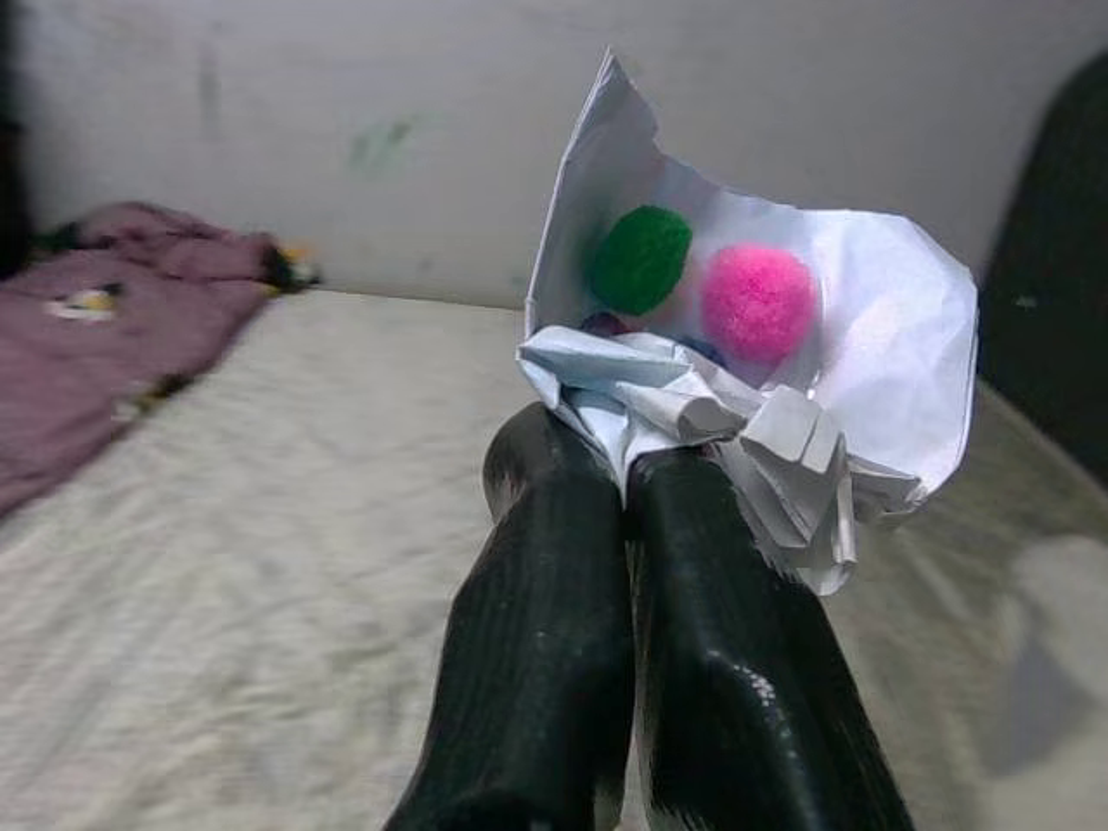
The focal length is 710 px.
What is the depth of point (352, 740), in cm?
52.7
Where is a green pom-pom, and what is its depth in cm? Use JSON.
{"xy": [643, 257], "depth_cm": 12.8}
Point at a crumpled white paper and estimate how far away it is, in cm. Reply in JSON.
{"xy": [760, 373], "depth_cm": 13.3}
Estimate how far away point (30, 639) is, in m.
0.586
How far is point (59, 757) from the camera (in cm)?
50.0
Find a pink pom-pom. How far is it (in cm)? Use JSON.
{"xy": [753, 298], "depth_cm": 13.4}
